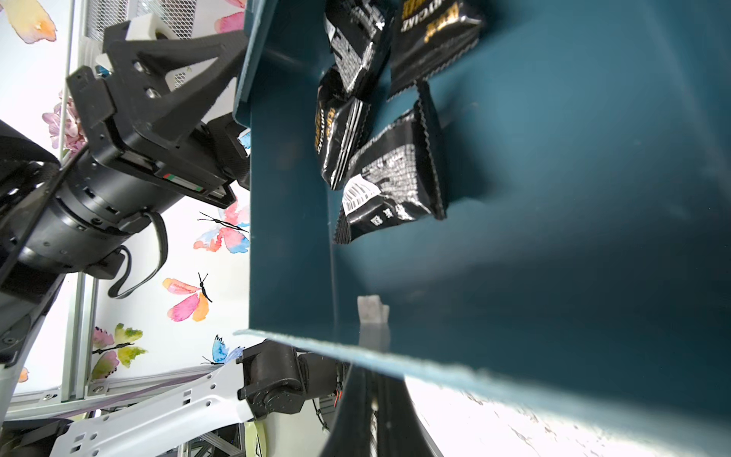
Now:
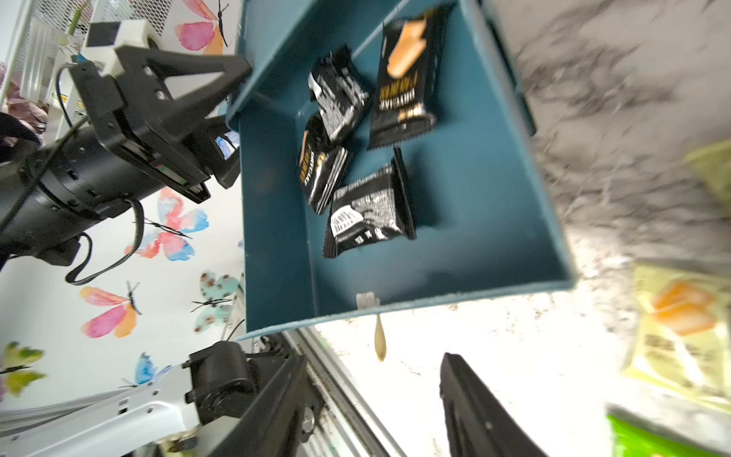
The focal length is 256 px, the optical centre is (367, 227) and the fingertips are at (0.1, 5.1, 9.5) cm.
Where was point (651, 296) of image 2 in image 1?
out of view
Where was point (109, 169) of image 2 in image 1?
[122, 184]
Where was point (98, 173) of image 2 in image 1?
[113, 189]
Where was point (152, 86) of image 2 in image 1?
[142, 84]
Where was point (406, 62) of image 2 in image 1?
out of view
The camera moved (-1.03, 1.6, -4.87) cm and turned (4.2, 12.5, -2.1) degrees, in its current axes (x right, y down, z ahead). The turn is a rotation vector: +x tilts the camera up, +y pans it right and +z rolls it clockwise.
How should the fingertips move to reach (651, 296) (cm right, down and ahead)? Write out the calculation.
In image 1: out of view, so can't triangulate
Depth by eye ≈ 17.3 cm
Right of the camera ≈ 19.3 cm
Down from the camera ≈ 4.4 cm
From the fingertips = (right, down, depth) - fingertips = (19.3, 4.4, 17.3) - (0.1, 5.1, 9.5) = (19.2, -0.7, 7.8) cm
Would closing now pinch that exact spot? no
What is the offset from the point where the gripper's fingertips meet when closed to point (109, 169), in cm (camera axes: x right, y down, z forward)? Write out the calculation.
In image 1: (122, 184)
Lens distortion: small
Corrected for the turn = (122, 184) rotated by (-4.2, -12.5, 2.1) degrees = (-9, 181)
Parallax in x = -9 - 109 = -118 px
Pixels from centre = -9 - 367 = -376 px
Depth = (focal length * move right - pixels from centre * move ahead) / parallax = (256 * (-1.03) - (-376) * (-4.87)) / (-118) = (-263.68 - 1831.12) / (-118) = -2094.8 / (-118) = 17.8 cm
Right of the camera ≈ -18.0 cm
Down from the camera ≈ -3.7 cm
From the fingertips = (right, down, depth) - fingertips = (-18.0, -3.7, 17.8) - (0.1, 5.1, 9.5) = (-18.1, -8.8, 8.3) cm
Would closing now pinch that exact spot? no
